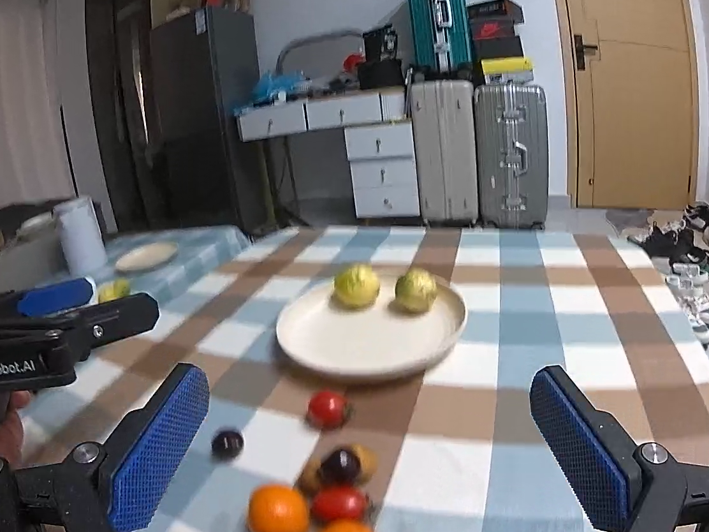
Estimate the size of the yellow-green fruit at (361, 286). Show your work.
True size ≈ 5.2 cm
Edges: (334, 286), (380, 286)
Size in the image = 380 − 334 = 46 px
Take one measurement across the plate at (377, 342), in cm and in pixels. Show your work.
True size ≈ 19.1 cm
Edges: (277, 338), (466, 317)
Size in the image = √((466 − 277)² + (338 − 317)²) = 190 px
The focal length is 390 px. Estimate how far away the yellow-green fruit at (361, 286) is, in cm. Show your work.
Distance = focal length × true size / size in the image = 390 × 5.2 / 46 = 44.1 cm
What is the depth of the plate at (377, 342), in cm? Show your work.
Distance = focal length × true size / size in the image = 390 × 19.1 / 190 = 39.2 cm
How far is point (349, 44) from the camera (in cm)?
212.5
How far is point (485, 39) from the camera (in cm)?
165.3
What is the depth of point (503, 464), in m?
0.234
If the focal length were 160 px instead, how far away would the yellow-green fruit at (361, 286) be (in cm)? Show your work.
Distance = focal length × true size / size in the image = 160 × 5.2 / 46 = 18.1 cm
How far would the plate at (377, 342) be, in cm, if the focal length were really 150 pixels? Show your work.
Distance = focal length × true size / size in the image = 150 × 19.1 / 190 = 15.1 cm
